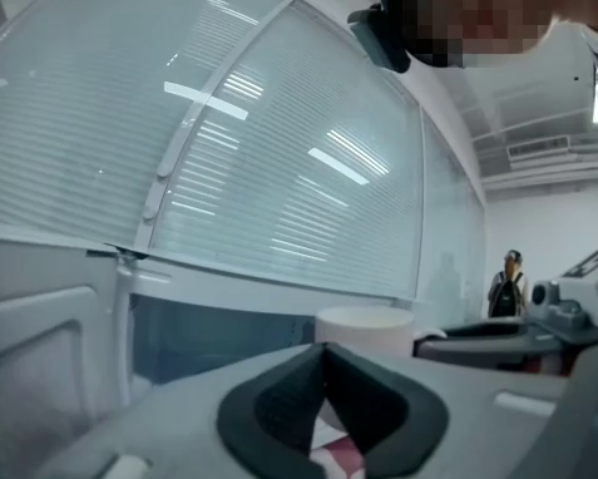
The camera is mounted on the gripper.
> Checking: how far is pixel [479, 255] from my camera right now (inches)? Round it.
78 in.
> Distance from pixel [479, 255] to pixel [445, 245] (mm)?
1532 mm.
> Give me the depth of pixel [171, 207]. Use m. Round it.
0.42 m.
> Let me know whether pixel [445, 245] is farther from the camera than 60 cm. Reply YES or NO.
YES.
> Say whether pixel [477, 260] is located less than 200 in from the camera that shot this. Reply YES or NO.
YES.
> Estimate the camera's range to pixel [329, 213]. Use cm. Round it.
69 cm.
